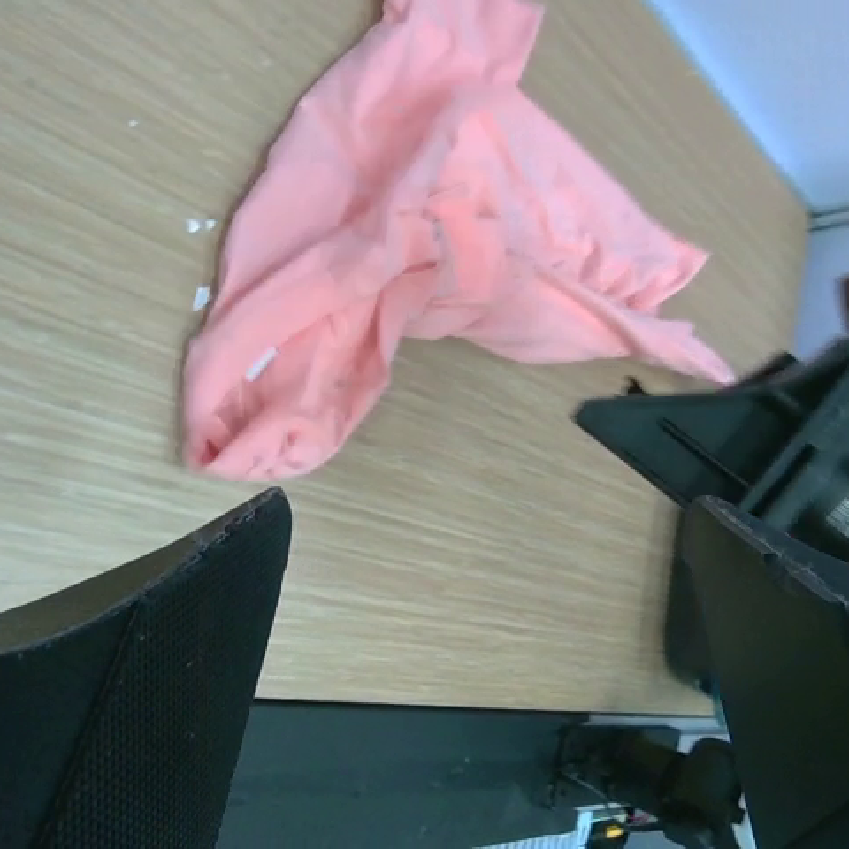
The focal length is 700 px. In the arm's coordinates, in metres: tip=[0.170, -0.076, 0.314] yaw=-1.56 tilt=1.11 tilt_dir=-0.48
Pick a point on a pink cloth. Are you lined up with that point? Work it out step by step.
Pink cloth: pixel (423, 207)
Spot straight below the gripper: (100, 476)
Gap right in the picture ~ 0.196 m
Gap up in the picture ~ 0.186 m
Picture right, in the arm's axes = (cos(yaw), sin(yaw)) = (cos(-1.56), sin(-1.56)) = (0.011, -1.000)
Picture up, in the arm's axes = (-sin(yaw), cos(yaw)) = (1.000, 0.011)
Move = gap right * picture right + gap up * picture up = 0.196 * (0.011, -1.000) + 0.186 * (1.000, 0.011) = (0.188, -0.194) m
New position = tip + move = (0.170, -0.076) + (0.188, -0.194) = (0.358, -0.270) m
Length of the move = sqrt(0.188**2 + (-0.194)**2) = 0.270 m
Lined up (within 0.02 m)? 0.270 >= 0.02, so no
